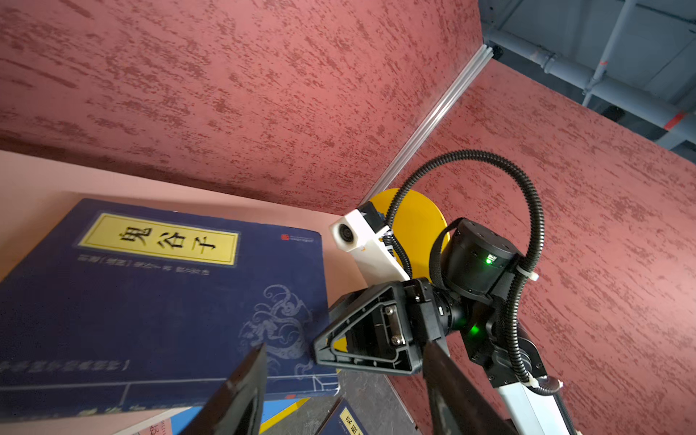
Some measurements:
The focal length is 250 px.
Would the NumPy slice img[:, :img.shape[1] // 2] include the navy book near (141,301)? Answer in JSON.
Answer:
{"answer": "yes"}
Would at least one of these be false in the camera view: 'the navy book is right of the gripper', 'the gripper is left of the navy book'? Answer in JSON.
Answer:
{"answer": "yes"}
